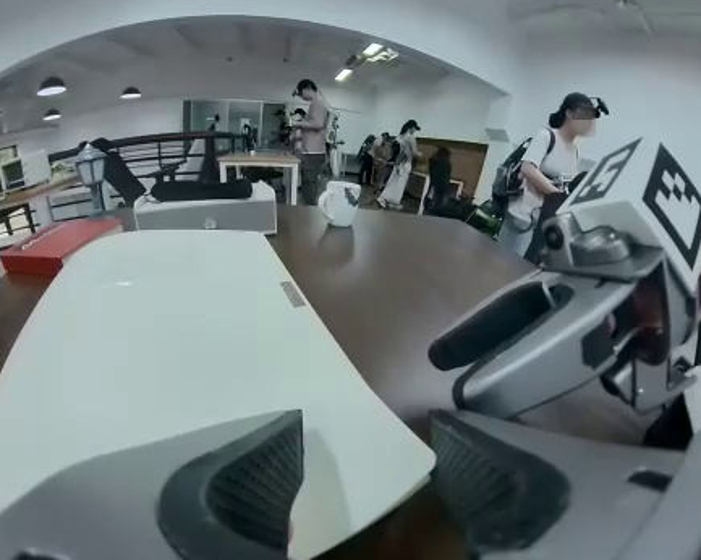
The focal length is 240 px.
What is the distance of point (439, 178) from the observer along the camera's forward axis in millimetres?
2792

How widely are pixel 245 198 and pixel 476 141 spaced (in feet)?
12.852

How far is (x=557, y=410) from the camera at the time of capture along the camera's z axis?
178mm

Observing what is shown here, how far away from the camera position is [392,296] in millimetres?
322

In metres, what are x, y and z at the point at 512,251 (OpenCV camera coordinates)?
(0.465, -0.086, 0.619)

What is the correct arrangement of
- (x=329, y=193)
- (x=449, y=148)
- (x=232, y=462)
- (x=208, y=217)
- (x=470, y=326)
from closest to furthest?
(x=232, y=462), (x=470, y=326), (x=208, y=217), (x=329, y=193), (x=449, y=148)

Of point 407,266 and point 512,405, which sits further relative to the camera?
point 407,266

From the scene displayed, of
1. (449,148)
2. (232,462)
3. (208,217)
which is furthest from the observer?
(449,148)

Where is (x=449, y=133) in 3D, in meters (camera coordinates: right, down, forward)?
(1.609, -2.460, 3.547)

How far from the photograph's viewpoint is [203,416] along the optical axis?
3.81 inches

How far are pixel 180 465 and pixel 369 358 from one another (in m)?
0.193

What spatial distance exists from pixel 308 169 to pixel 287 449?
3057 millimetres

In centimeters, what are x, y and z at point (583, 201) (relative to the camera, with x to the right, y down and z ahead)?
(15.0, -5.3, 11.7)

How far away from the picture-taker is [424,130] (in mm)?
3994

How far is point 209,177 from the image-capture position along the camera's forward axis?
225.2 centimetres

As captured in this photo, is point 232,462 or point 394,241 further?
point 394,241

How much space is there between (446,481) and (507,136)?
3.734m

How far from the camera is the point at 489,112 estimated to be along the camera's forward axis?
108.17 inches

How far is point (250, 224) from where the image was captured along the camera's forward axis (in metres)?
0.429

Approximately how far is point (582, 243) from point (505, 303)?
0.065 metres

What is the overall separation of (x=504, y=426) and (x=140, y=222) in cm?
49.7

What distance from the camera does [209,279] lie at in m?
0.204

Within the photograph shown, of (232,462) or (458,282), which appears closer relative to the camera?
(232,462)
